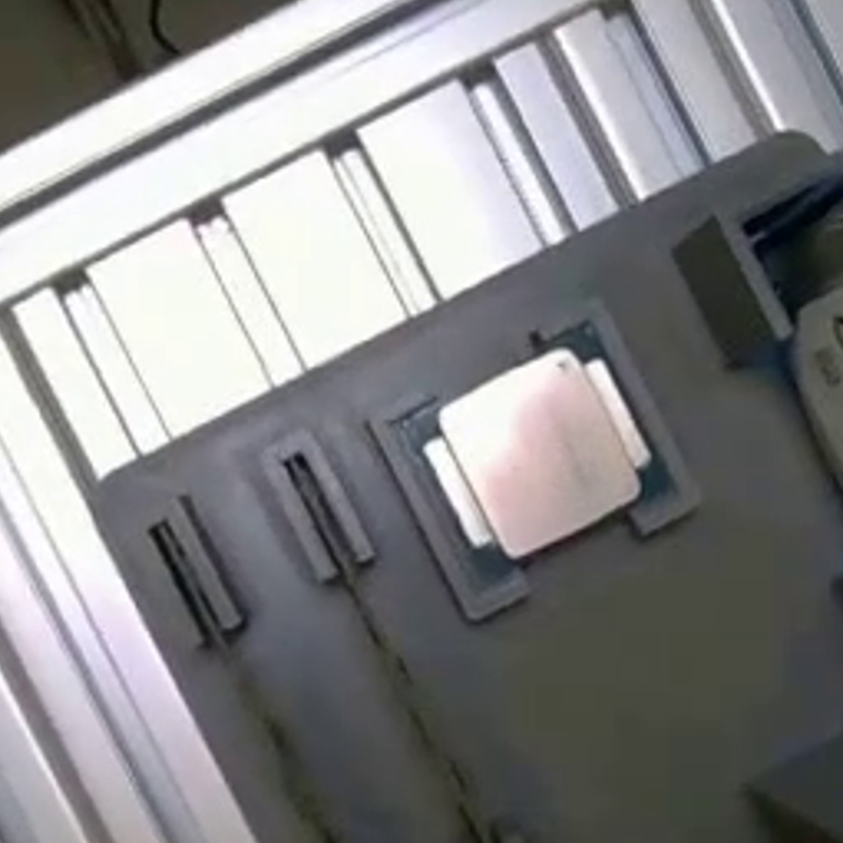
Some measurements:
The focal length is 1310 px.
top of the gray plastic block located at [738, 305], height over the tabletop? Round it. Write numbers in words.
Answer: Five centimetres
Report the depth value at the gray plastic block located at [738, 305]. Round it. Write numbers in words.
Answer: Thirty centimetres
